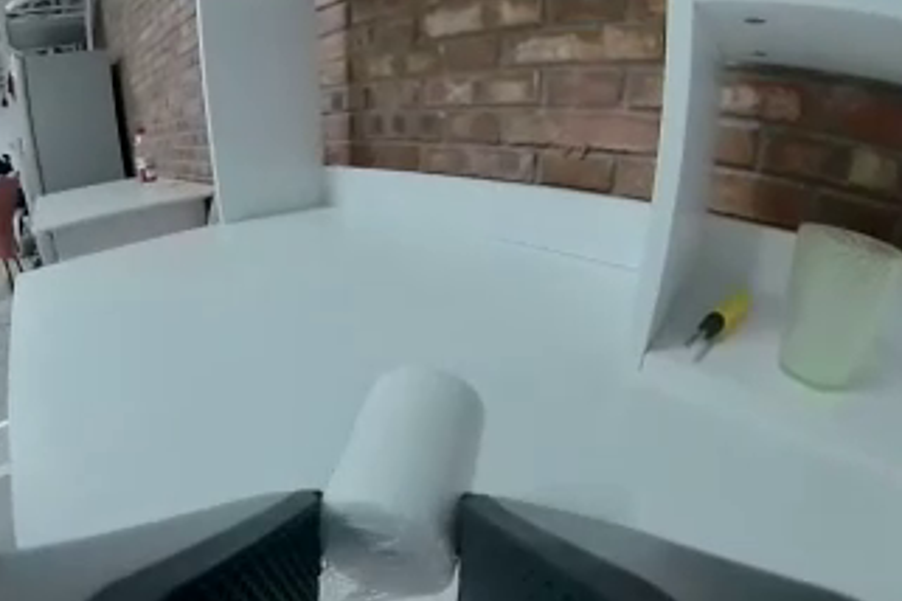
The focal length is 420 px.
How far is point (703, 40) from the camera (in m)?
0.22
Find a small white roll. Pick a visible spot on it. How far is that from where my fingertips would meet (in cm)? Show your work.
Where the fingertips would meet: pixel (368, 503), depth ≈ 10.7 cm
Small white roll: pixel (403, 473), depth ≈ 10.1 cm
Forward = object depth − fingertip depth = 10.1 − 10.7 = -0.6 cm
Right of the fingertips ≈ 0.9 cm
Down from the fingertips ≈ -1.1 cm
Distance = √(forward² + right² + down²) = √((-0.6)² + 0.9² + (-1.1)²) = 1.5 cm
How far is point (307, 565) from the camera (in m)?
0.09
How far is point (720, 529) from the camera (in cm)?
15.2
